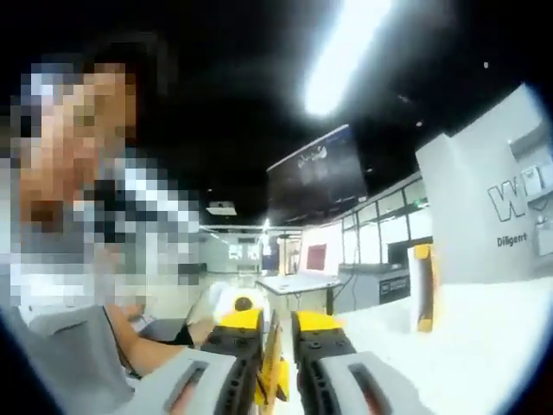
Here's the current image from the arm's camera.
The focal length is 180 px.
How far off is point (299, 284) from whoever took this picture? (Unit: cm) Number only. 69.0
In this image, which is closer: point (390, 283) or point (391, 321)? point (391, 321)
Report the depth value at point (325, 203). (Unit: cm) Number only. 76.8
